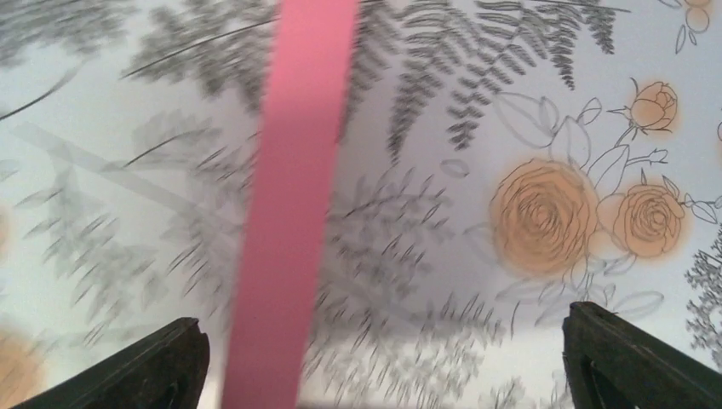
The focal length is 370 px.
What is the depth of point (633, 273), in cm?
12.8
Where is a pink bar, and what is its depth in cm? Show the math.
Position in the image: (304, 102)
Edge pixels: (252, 199), (327, 209)
Size in pixels = √((327 - 252)² + (209 - 199)²) = 76 px
Real size ≈ 2.1 cm
Depth = focal length · real size / size in pixels = 370 · 2.1 / 76 = 10.2 cm
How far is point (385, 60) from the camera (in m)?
0.115
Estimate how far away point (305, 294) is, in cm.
10.5
